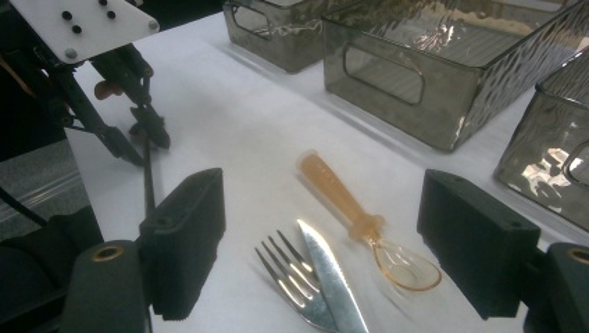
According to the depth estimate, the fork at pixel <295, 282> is 7 inches from the camera.
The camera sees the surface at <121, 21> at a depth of 8 inches.
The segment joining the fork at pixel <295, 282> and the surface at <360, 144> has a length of 5 inches.
